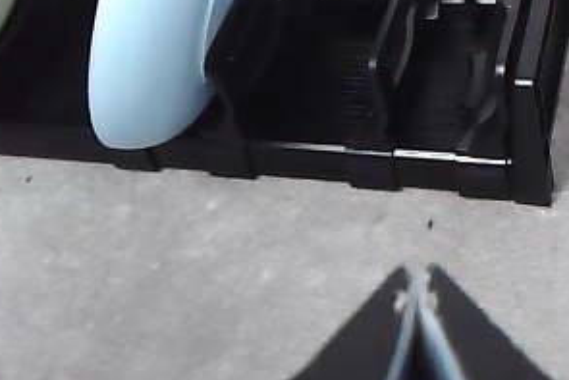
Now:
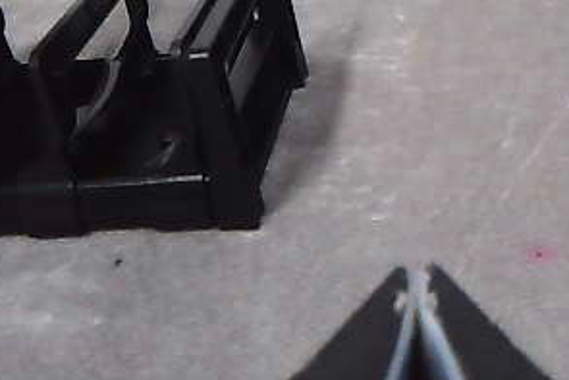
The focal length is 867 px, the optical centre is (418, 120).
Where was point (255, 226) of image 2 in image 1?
[547, 204]
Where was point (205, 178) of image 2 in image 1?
[510, 162]
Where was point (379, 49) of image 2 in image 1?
out of view
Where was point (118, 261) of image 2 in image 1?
[430, 223]
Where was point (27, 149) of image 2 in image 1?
[343, 102]
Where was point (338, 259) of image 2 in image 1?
out of view
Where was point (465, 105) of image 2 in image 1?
out of view
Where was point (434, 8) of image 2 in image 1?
out of view
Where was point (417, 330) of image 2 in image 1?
on the gripper
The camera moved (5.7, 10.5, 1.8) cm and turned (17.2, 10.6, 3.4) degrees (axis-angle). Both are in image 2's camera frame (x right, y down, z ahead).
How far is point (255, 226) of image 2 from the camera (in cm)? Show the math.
Same point in image 1: (547, 204)
Lens distortion: small
With the camera's turn undone = (547, 204) rotated by (-17.2, -10.6, -3.4) degrees = (401, 478)
Shift in y = 478 - 226 = 252 px
Pixels from centre = 478 - 120 = 358 px
Depth = (focal length × move down - pixels from centre × move ahead) / shift = (867 × 10.5 - 358 × 1.8) / 252 = (9103.5 - 644.4) / 252 = 8459.1 / 252 = 33.6 cm
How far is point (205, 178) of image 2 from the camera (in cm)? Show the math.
Same point in image 1: (510, 162)
Lens distortion: small
With the camera's turn undone = (510, 162) rotated by (-17.2, -10.6, -3.4) degrees = (359, 434)
Shift in y = 434 - 178 = 256 px
Pixels from centre = 434 - 120 = 314 px
Depth = (focal length × move down - pixels from centre × move ahead) / shift = (867 × 10.5 - 314 × 1.8) / 256 = (9103.5 - 565.2) / 256 = 8538.3 / 256 = 33.4 cm
